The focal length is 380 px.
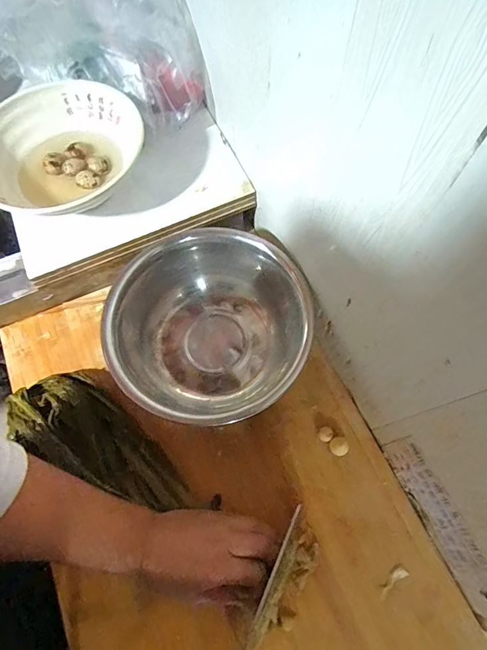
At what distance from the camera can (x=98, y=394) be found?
18.20 inches

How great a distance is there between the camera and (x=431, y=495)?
36.6cm

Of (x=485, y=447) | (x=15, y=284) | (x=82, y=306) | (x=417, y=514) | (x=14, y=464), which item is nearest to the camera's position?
(x=485, y=447)

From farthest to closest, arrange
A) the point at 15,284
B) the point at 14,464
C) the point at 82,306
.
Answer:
the point at 82,306
the point at 15,284
the point at 14,464

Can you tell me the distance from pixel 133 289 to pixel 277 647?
419 millimetres

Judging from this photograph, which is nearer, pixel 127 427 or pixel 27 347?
pixel 127 427

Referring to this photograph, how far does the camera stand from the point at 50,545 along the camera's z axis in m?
0.307

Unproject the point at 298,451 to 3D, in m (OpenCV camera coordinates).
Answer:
(0.065, 0.151, 0.455)

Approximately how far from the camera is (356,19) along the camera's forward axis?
1.403 feet

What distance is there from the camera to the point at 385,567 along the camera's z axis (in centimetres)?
40.6

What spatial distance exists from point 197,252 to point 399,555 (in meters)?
0.416

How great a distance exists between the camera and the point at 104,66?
47.9 cm

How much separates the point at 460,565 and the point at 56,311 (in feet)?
1.853

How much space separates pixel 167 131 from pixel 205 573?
20.55 inches

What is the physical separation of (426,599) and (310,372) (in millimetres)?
265

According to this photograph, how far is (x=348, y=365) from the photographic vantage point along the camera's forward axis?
1.427 ft

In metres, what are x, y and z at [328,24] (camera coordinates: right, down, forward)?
(0.095, -0.334, 0.426)

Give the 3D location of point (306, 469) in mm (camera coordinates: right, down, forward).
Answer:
(73, 169, 445)

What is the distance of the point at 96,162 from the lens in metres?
0.481

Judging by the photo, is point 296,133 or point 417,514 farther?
point 296,133

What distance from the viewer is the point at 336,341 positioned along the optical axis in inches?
17.28

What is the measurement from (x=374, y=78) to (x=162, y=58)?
0.881 feet

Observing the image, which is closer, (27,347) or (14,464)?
(14,464)
